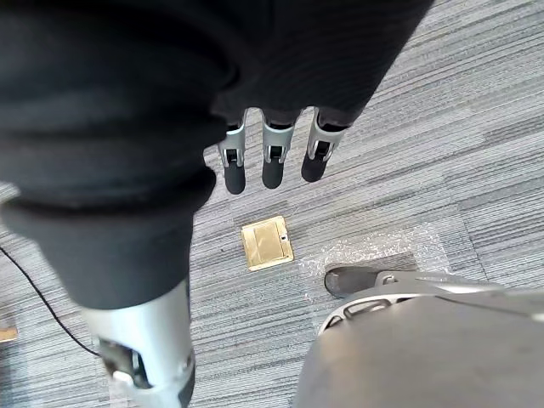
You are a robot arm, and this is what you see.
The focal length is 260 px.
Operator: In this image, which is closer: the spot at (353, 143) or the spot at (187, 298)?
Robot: the spot at (187, 298)
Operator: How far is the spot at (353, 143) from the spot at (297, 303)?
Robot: 0.389m
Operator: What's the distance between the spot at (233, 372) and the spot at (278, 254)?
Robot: 0.280m
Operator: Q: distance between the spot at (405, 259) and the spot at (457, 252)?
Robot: 0.098m
